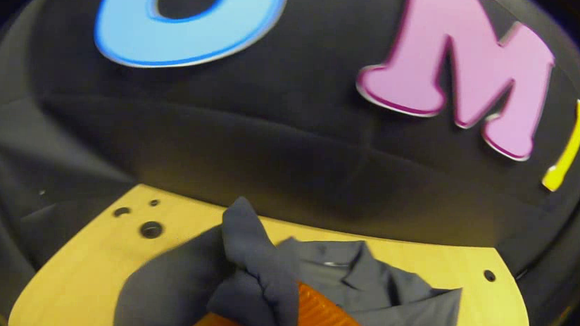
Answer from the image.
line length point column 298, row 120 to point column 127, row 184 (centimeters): 47.1
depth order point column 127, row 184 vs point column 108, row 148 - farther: point column 127, row 184
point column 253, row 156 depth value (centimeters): 33.8
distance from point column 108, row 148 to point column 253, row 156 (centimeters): 33.9
